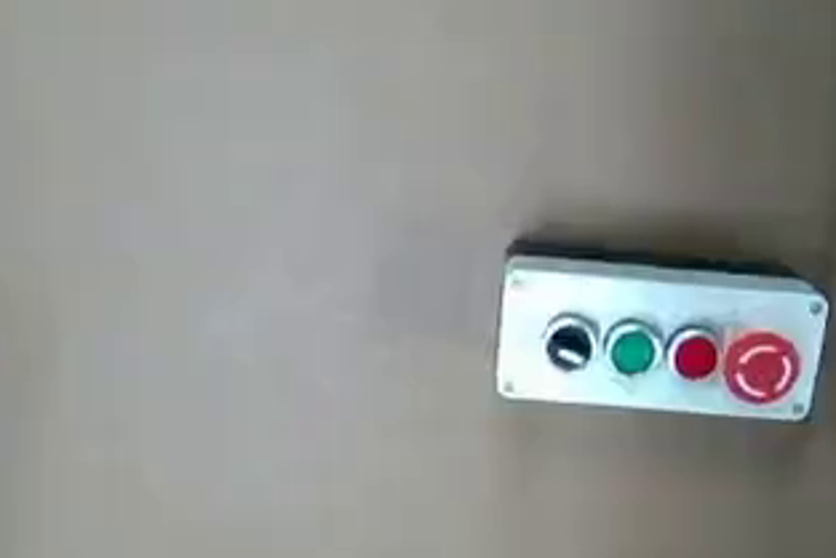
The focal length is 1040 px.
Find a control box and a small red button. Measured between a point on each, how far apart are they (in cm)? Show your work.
Control box: pixel (596, 332), depth ≈ 54.4 cm
Small red button: pixel (762, 364), depth ≈ 53.4 cm
Offset across the image ≈ 8.6 cm
Depth offset = 54.4 − 53.4 = 1.0 cm
Straight-line distance = √(offset across the image² + depth offset²) = √(8.6² + 1.0²) = 8.7 cm
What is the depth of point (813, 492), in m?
0.643
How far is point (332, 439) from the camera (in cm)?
63.9
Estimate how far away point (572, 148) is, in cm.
58.6
